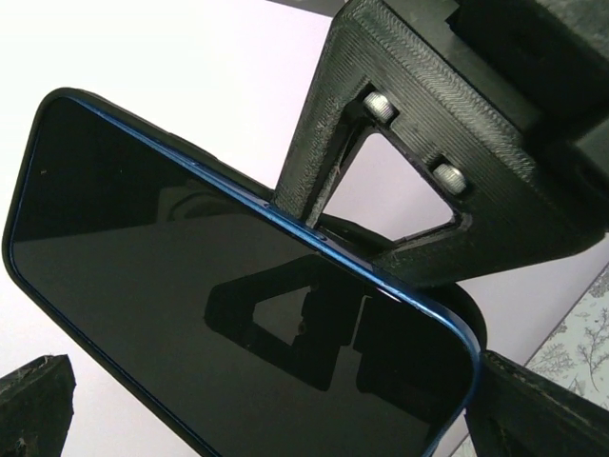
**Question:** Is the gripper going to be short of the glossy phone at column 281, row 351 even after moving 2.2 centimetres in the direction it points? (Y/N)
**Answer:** N

